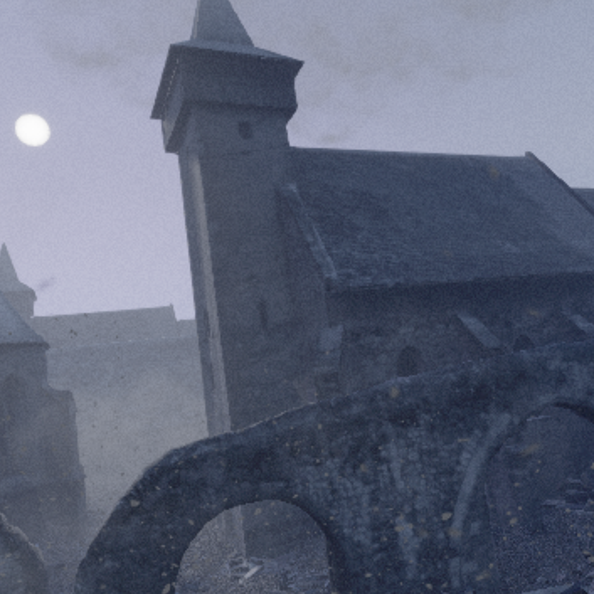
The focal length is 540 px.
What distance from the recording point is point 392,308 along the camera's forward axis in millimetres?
15409

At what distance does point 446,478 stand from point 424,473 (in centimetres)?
49

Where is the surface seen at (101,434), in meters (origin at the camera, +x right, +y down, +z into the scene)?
(-11.60, 8.27, 32.97)

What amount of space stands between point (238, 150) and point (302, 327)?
6.02 metres

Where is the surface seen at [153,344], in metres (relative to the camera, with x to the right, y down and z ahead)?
(-10.55, 3.50, 40.92)

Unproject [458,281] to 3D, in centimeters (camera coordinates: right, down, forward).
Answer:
(481, -46, 1566)

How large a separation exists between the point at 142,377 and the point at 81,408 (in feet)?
14.5

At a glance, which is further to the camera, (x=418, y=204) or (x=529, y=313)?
(x=418, y=204)

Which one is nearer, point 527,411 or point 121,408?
point 527,411

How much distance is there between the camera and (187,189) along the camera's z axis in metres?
18.9

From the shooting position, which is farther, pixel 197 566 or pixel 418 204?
pixel 418 204

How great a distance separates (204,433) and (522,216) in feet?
78.6

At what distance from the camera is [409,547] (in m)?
9.98

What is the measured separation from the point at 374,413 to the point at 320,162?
39.0ft

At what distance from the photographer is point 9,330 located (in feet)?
67.6

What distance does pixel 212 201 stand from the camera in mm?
16741

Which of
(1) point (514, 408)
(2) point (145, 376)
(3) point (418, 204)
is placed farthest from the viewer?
(2) point (145, 376)

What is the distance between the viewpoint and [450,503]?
10.4 metres

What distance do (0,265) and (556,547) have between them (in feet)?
166

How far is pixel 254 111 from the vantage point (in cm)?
1788

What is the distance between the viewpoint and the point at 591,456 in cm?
1679

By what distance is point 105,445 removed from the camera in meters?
32.9

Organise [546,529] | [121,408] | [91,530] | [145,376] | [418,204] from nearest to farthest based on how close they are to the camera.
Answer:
1. [546,529]
2. [418,204]
3. [91,530]
4. [121,408]
5. [145,376]
